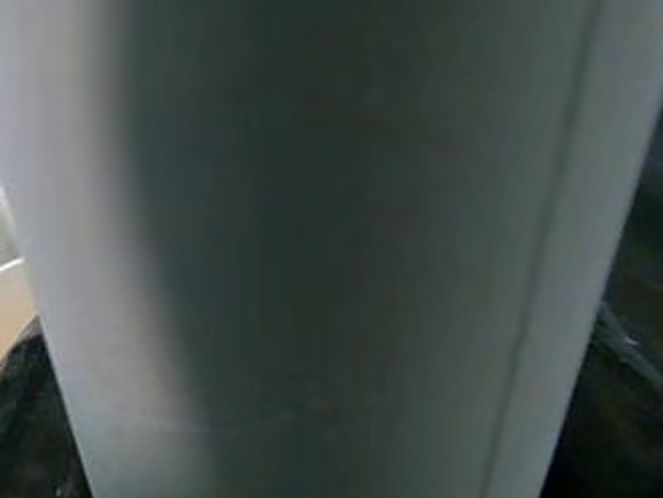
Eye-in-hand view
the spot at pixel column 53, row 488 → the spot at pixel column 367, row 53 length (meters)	0.04
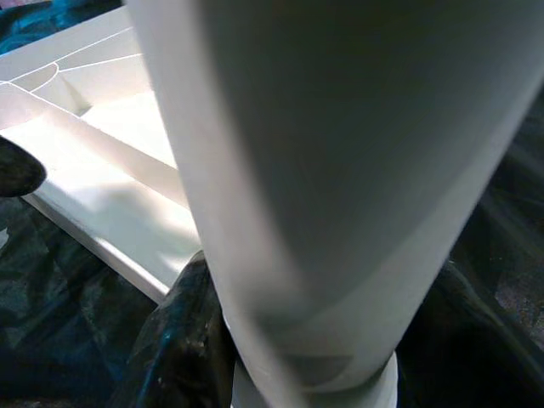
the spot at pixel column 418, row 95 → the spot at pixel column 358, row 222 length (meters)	0.02
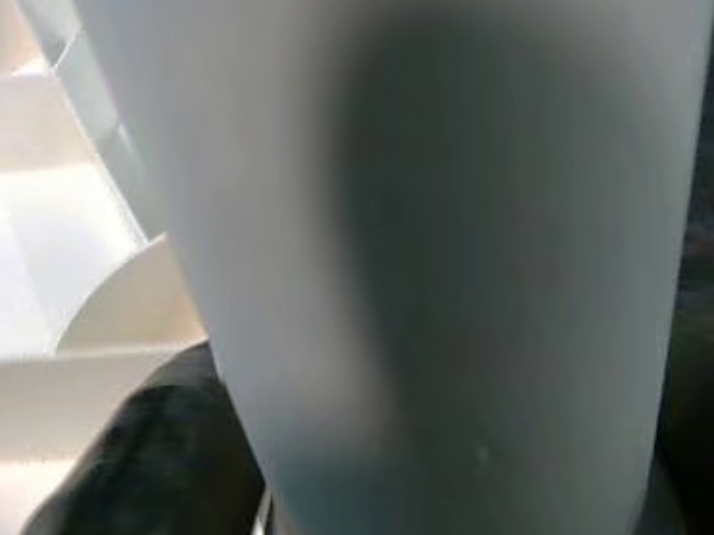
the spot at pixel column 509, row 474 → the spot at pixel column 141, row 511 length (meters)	0.03
